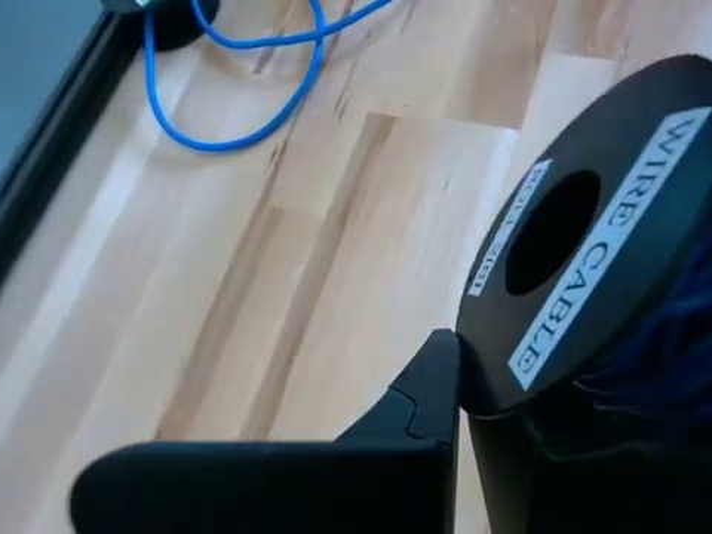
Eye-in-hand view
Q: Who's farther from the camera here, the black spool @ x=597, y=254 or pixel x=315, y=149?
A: pixel x=315, y=149
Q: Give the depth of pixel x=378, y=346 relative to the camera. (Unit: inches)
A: 9.0 in
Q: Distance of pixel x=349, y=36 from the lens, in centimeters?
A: 30.8 cm
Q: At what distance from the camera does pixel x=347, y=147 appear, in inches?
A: 10.9 in
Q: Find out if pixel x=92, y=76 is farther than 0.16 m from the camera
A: yep
